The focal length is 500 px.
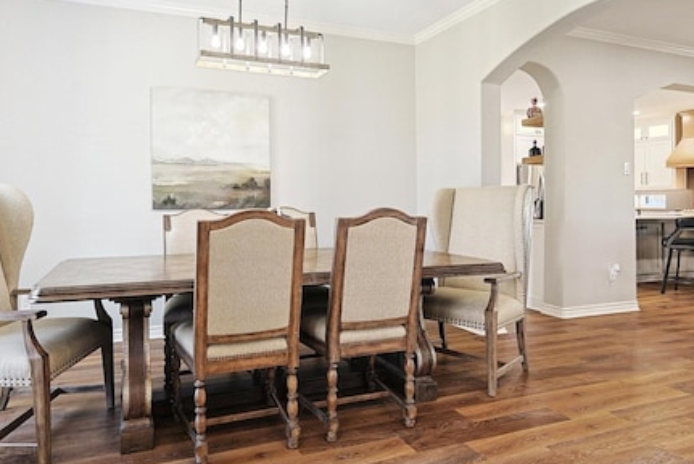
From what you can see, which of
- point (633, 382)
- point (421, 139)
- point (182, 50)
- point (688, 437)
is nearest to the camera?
point (688, 437)

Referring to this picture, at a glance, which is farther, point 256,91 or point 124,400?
point 256,91

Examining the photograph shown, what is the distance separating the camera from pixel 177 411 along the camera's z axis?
2.44 metres

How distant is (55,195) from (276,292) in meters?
2.48

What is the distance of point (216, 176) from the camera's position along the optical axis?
4.10 meters

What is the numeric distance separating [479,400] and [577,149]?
291cm

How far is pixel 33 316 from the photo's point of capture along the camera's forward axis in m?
1.85

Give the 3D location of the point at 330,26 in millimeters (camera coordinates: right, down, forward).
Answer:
(-154, -1878, 4470)

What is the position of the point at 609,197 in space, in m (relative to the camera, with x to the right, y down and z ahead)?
(2.45, -0.35, 5.03)

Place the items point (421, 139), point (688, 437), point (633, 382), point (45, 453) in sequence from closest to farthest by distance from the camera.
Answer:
point (45, 453) < point (688, 437) < point (633, 382) < point (421, 139)

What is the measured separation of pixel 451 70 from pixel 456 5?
562 millimetres

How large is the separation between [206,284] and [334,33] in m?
3.30

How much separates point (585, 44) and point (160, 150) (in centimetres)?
397

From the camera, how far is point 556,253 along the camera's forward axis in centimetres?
486

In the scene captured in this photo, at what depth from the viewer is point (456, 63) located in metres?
4.47

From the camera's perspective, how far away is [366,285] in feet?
7.66

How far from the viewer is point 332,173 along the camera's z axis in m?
4.62

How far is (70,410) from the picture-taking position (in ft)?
8.40

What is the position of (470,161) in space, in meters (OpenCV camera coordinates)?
(1.04, -0.61, 4.37)

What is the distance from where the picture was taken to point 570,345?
156 inches

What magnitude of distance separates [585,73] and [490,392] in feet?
10.9

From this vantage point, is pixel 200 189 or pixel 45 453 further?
pixel 200 189

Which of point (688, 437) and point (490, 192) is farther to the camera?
point (490, 192)
